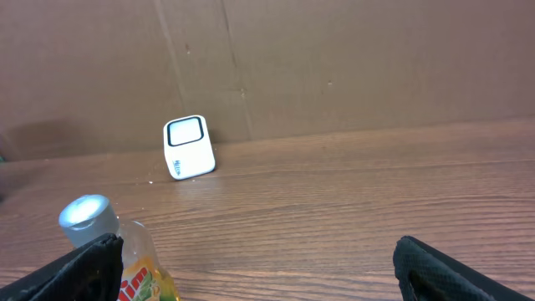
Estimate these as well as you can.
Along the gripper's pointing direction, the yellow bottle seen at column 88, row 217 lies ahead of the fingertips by 2.8 in.
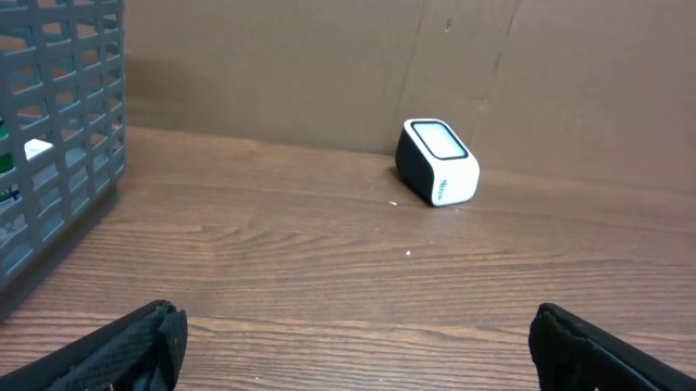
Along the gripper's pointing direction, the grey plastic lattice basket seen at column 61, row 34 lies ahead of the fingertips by 7.7 in.
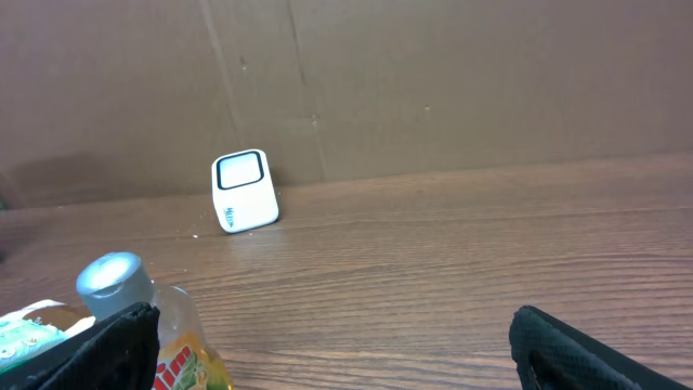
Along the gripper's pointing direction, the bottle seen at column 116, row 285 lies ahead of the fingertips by 2.8 in.
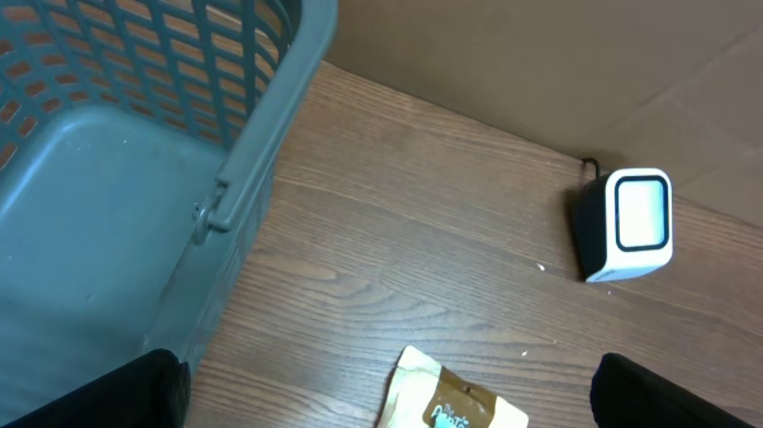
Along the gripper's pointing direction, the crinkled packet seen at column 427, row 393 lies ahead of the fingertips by 9.1 in.
